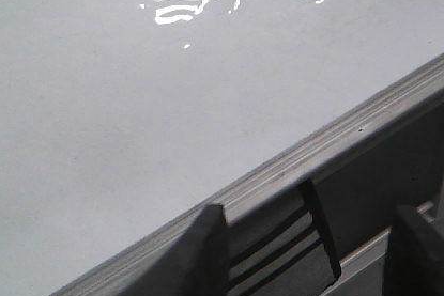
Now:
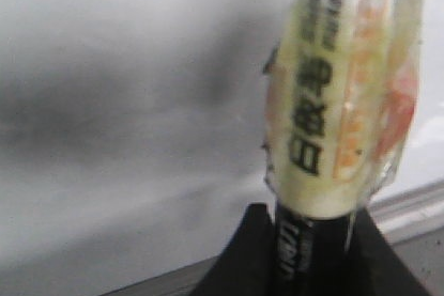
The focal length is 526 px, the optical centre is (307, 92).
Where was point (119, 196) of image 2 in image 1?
[83, 185]
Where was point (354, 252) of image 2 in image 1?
on the gripper
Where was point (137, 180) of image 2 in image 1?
[92, 172]
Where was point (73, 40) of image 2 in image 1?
[44, 88]
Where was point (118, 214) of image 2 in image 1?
[85, 199]
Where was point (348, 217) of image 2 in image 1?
on the gripper
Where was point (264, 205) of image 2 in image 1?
on the gripper
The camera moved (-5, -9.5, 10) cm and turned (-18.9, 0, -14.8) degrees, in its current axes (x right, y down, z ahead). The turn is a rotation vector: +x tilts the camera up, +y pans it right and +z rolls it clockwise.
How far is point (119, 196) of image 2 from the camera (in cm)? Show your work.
Match in image 1: (83, 185)
Lens distortion: small
Without the rotation = (83, 185) rotated by (18.9, 0, 14.8) degrees = (86, -50)
Shift in y = -50 − 196 = -246 px
Pixels from centre = -50 − 92 = -142 px
Depth = (focal length × move down − pixels from centre × move ahead) ÷ shift = (526 × (-9.5) − (-142) × 10) ÷ (-246) = (-4997 − (-1420)) ÷ (-246) = -3577 ÷ (-246) = 14.5 cm
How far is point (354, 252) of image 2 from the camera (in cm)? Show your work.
Match in image 1: it moves with the camera, so can't triangulate
Estimated depth ≈ 9.2 cm
